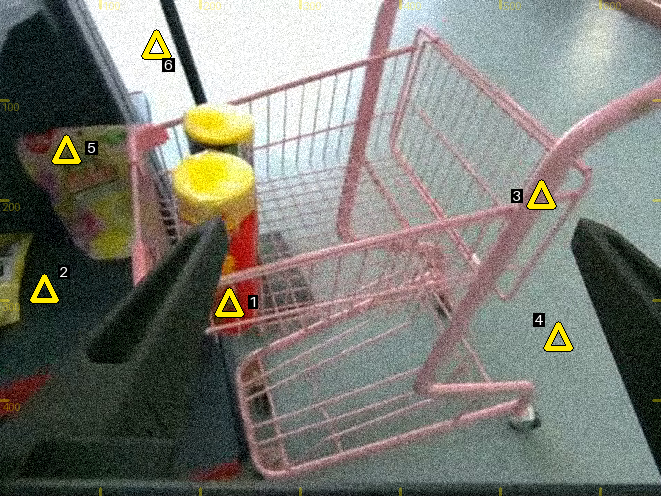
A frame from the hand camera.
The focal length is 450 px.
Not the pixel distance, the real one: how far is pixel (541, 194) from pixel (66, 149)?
64.4 centimetres
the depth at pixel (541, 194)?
41.4 centimetres
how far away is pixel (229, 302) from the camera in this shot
48.0 centimetres
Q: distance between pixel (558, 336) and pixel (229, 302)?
100.5 centimetres
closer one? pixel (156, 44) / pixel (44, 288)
Pixel (44, 288)
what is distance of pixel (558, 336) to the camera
116.6 centimetres
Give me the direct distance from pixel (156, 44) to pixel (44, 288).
170.9 centimetres
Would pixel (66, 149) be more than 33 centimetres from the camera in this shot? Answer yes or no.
Yes
